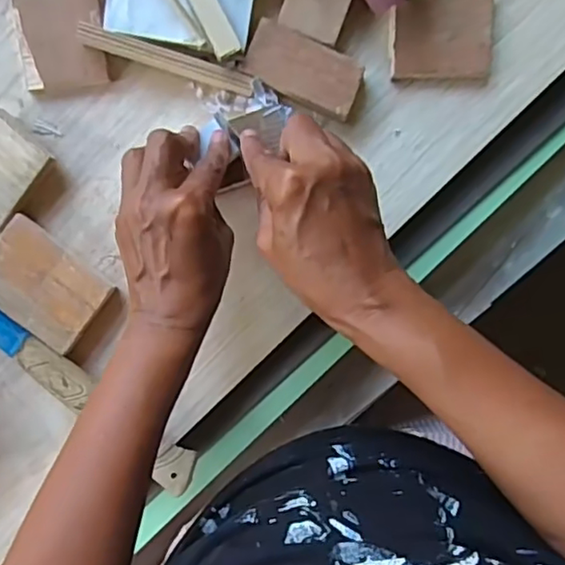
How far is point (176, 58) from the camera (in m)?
0.391
